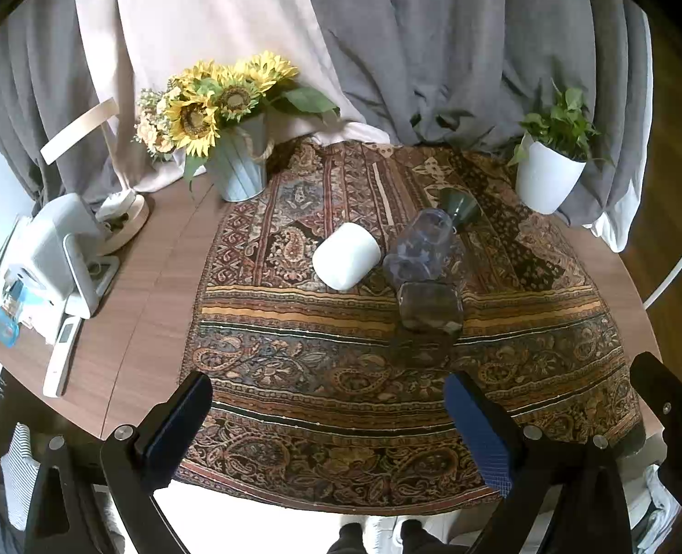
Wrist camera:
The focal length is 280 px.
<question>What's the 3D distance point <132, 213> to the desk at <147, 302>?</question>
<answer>Roughly 9.9 inches.</answer>
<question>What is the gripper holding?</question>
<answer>The grippers in view aren't holding anything.</answer>
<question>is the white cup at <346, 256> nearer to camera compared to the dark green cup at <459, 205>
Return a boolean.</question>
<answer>true</answer>
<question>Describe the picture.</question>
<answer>Black robot grippers reach toward a table with a patterned cloth, where a white cup and some see-through vessels lie between a vase of sunflowers and a potted plant.</answer>
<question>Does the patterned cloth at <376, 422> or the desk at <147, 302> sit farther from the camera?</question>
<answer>It would be the desk.</answer>
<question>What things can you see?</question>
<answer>I can see sunflowers in a vase, a potted plant, a white cup, see-through vessels, a patterned cloth, a table, curtains, a white lamp and black grippers.</answer>
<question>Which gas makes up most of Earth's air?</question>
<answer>Nitrogen</answer>
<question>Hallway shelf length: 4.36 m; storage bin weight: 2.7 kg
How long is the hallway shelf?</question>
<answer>4.36 m</answer>
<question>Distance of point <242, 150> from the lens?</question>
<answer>Depth: 16.4 inches.</answer>
